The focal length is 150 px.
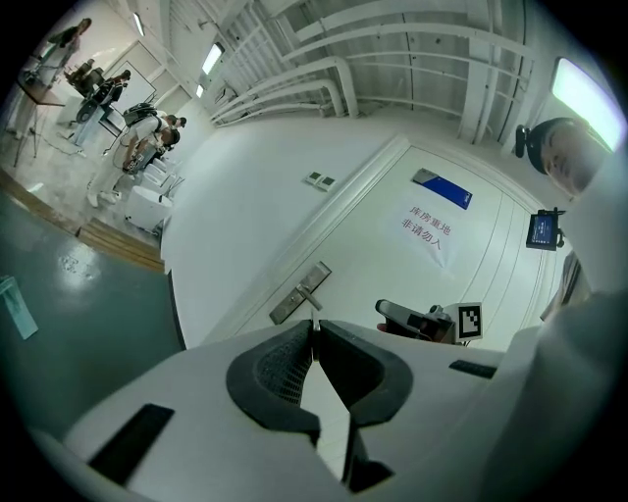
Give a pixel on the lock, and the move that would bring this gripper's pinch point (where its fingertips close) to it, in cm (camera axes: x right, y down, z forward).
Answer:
(299, 292), offset (-6.8, 13.1, 50.0)

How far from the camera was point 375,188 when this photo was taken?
677mm

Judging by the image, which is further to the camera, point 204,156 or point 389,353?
point 204,156

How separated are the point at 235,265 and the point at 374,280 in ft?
2.465

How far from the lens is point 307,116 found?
1.323 metres

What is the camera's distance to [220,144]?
2.271 m

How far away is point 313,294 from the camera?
23.33 inches

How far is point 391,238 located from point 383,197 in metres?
0.217

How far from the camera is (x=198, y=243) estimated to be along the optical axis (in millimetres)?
1095

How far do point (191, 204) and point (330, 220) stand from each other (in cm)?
190.8

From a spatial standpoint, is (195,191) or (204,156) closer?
(195,191)

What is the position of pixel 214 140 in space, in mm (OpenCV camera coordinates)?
(-2486, -2713, 2799)

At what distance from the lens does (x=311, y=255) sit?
2.176 feet

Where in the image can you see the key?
(314, 321)

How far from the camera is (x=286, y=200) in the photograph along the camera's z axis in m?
0.859

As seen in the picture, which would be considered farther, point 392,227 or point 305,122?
point 305,122

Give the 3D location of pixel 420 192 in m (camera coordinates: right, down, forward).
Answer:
(0.495, -0.263, 0.581)

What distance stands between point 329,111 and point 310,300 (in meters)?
1.636

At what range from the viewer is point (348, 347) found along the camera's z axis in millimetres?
73
